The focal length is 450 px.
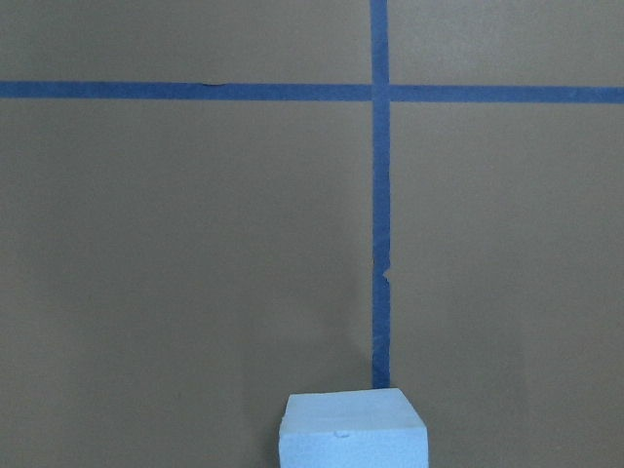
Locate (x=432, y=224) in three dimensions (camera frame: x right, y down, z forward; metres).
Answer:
(0.064, -0.004, 0.240)

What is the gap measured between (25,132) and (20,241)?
0.06 meters

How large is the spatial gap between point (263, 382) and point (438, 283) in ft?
0.34

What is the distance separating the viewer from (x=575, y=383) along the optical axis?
0.772 feet

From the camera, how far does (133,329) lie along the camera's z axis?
23.5cm

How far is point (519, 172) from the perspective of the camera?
0.798ft

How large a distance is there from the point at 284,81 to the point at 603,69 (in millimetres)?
175

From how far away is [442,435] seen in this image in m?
0.23

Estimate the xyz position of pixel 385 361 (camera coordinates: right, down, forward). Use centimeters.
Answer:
(3.8, 6.7, 23.5)

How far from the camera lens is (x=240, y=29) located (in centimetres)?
24.6

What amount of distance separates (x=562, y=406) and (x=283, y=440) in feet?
0.51

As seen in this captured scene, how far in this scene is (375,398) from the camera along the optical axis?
8.19 inches

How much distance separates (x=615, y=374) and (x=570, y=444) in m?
0.04

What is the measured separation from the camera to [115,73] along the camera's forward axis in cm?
24.2

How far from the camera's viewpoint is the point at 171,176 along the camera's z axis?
0.24 m

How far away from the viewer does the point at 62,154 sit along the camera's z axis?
24.1 centimetres

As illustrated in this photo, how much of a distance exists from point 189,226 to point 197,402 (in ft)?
0.30

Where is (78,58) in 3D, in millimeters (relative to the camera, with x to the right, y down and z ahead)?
(-126, -94, 242)
